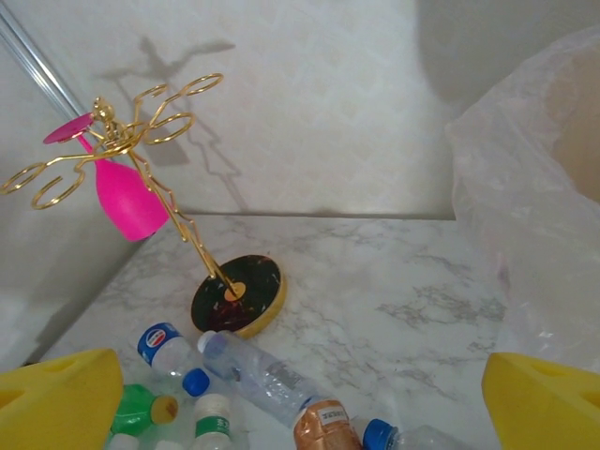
<question>camera to pixel x=233, y=382 distance pls
Reply in plain English.</question>
<answer>In this image, the depth of pixel x=233, y=382 is roughly 43.4cm.</answer>
<question>Is it the case that pixel x=426, y=370 lies farther from the camera than pixel x=68, y=316? Reply YES or NO.</question>
<answer>NO</answer>
<question>how far away is pixel x=233, y=382 from pixel x=52, y=364
Reply in plain English.</question>
<answer>The distance from pixel x=52, y=364 to pixel x=233, y=382 is 38.4cm.</answer>
<question>What's the depth to pixel x=382, y=382? Reply in plain English.</question>
<answer>In camera coordinates, pixel x=382, y=382 has a depth of 40.3cm.</answer>
